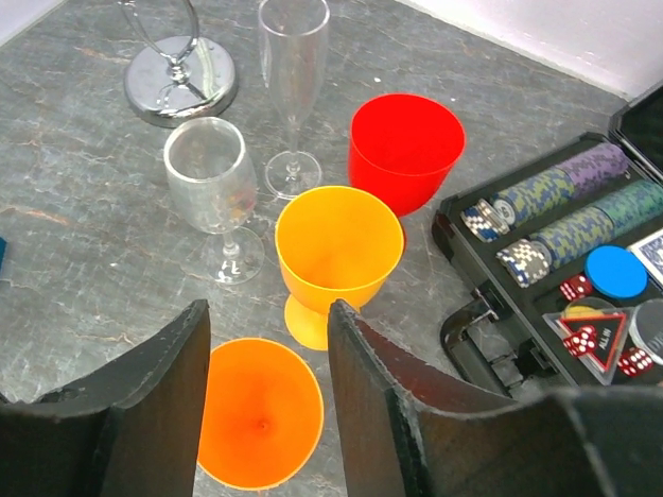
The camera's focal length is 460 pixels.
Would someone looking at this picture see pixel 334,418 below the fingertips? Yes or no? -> yes
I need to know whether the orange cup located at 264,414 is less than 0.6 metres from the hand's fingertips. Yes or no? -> yes
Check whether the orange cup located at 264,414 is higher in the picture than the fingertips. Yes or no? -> no
